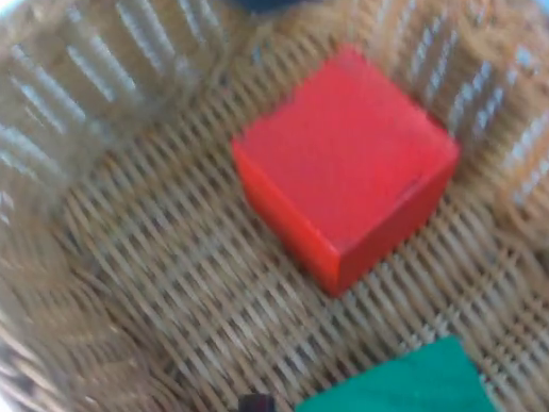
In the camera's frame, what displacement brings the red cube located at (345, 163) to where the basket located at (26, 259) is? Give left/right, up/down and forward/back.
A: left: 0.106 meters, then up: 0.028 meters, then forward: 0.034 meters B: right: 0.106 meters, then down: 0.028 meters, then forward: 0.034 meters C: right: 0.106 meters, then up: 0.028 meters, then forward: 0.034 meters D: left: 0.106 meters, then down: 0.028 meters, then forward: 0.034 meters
D
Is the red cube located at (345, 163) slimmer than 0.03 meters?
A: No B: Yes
A
